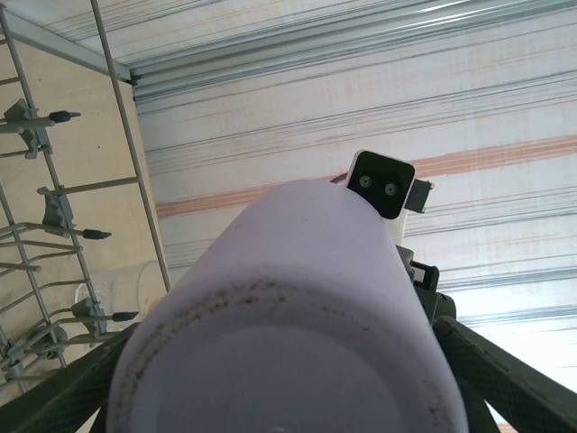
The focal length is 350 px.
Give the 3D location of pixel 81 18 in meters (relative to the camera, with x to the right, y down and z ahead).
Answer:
(-0.265, -0.255, 0.452)

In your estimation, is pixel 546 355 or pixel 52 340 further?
pixel 546 355

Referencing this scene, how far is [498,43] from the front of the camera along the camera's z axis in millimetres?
582

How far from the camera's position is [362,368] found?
0.190 ft

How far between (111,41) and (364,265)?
23.70 inches

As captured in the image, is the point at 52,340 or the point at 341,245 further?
the point at 52,340

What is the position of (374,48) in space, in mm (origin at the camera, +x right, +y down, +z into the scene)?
(156, -288, 606)

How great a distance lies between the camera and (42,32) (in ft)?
1.46

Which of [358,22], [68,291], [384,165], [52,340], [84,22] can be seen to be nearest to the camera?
[384,165]

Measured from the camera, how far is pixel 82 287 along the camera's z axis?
427 millimetres

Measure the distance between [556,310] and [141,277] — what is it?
2.326ft

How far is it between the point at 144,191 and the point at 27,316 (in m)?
0.18

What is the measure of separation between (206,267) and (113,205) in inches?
19.83

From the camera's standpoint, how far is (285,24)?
1.873ft

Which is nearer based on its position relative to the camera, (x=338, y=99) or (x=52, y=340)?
(x=52, y=340)

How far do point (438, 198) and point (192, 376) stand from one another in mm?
647

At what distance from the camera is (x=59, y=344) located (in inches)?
13.32

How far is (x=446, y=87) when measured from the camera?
60.3 cm

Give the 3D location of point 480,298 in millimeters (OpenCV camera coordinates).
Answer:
(364, 156, 650)

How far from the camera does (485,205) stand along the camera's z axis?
62.5 centimetres

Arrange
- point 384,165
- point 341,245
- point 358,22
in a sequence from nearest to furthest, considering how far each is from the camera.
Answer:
point 341,245 → point 384,165 → point 358,22

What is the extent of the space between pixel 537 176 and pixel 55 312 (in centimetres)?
73.5

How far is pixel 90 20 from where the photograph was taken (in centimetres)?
46.1
